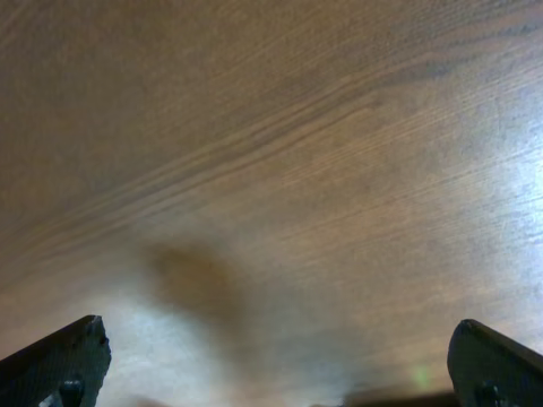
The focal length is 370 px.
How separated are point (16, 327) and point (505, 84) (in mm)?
585

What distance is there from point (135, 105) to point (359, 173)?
0.18 metres

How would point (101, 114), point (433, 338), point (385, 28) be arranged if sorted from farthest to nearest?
1. point (433, 338)
2. point (101, 114)
3. point (385, 28)

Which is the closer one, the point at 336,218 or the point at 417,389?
the point at 336,218

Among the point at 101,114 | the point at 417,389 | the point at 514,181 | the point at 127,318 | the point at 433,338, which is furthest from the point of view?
the point at 127,318

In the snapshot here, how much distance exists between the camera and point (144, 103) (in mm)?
288

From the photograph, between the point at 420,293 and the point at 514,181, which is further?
the point at 420,293

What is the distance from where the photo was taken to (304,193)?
296 millimetres

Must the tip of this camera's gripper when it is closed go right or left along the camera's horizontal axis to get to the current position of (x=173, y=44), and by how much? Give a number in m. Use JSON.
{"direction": "left", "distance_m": 0.071}

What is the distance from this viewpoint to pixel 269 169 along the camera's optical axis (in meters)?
0.29

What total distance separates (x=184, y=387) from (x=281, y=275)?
0.764 ft

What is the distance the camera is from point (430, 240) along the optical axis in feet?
0.96

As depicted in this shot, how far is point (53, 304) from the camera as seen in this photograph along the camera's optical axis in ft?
1.43

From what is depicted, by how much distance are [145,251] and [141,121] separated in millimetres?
133

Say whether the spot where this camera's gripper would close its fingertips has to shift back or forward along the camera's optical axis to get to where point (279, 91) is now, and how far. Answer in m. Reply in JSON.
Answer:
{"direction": "forward", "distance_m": 0.167}

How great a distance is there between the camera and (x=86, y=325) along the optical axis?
0.284ft

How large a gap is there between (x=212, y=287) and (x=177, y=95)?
0.19 m

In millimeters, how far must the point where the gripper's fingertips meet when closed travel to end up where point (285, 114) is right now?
201

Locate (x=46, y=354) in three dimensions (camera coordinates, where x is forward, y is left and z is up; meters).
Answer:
(0.072, 0.044, -0.030)

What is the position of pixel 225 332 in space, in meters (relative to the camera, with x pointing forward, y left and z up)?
(0.396, 0.049, -0.139)

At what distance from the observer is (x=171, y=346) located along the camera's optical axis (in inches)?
16.79

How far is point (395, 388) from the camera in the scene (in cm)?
38.3

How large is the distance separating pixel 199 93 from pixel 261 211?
0.11 meters

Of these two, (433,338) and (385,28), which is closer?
(385,28)

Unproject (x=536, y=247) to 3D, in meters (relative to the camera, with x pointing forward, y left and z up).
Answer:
(0.276, -0.204, -0.033)

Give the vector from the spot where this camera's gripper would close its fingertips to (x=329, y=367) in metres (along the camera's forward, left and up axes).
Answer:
(0.293, -0.060, -0.140)

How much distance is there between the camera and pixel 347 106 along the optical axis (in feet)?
0.84
